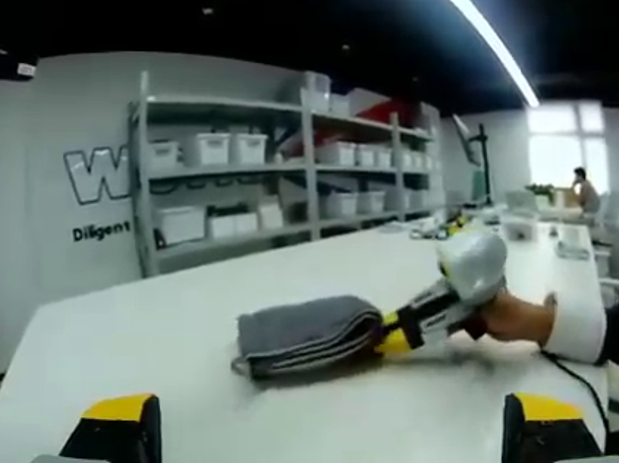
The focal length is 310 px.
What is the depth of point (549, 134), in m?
3.995
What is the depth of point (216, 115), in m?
2.413
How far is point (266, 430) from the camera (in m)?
0.273
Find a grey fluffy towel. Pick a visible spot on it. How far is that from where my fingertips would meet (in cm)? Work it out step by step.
Where the fingertips would meet: at (320, 383), depth ≈ 12.4 cm
Grey fluffy towel: at (307, 336), depth ≈ 38.5 cm
Ahead = object depth − fingertip depth = 38.5 − 12.4 = 26.1 cm
Right of the fingertips ≈ -2.2 cm
Down from the fingertips ≈ 4.2 cm
Distance = √(ahead² + right² + down²) = √(26.1² + (-2.2)² + 4.2²) = 26.5 cm
